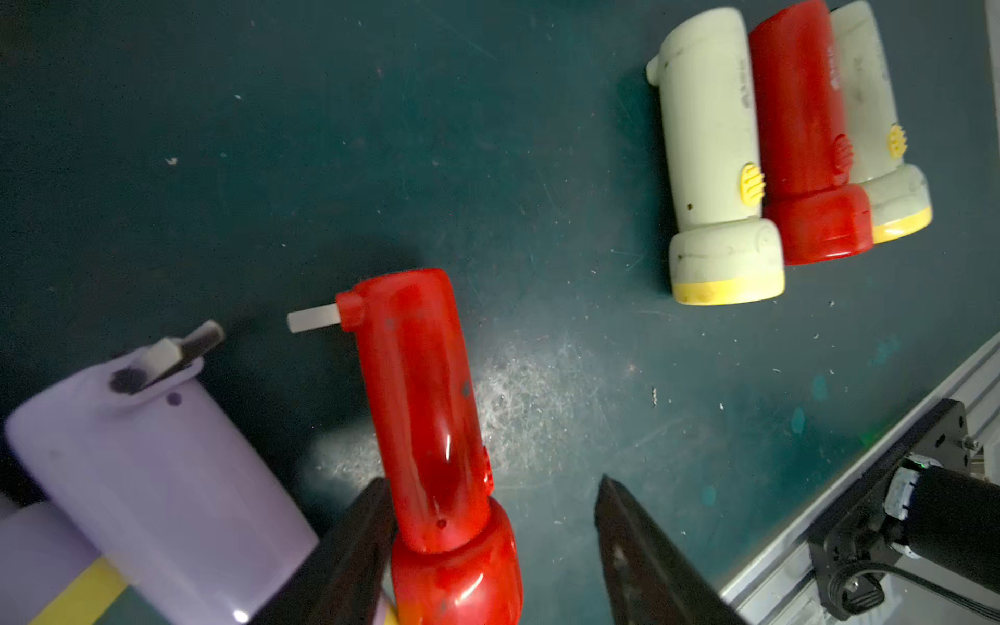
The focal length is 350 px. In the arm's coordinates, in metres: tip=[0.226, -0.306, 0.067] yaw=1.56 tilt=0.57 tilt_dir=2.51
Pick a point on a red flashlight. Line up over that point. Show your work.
Red flashlight: pixel (427, 411)
Where the gripper would land: (479, 475)
Error right in the picture: about -0.015 m
Error up in the picture: about 0.021 m
Picture right, in the arm's axes = (cos(yaw), sin(yaw)) = (cos(1.56), sin(1.56)) = (0.011, 1.000)
Picture up, in the arm's axes = (-sin(yaw), cos(yaw)) = (-1.000, 0.011)
Move = error right * picture right + error up * picture up = -0.015 * (0.011, 1.000) + 0.021 * (-1.000, 0.011) = (-0.021, -0.015) m
Target = tip + move = (0.226, -0.306) + (-0.021, -0.015) = (0.205, -0.321) m
Length of the move = sqrt((-0.021)^2 + (-0.015)^2) = 0.026 m
Lined up before moving (within 0.02 m)? 0.026 >= 0.02, so no
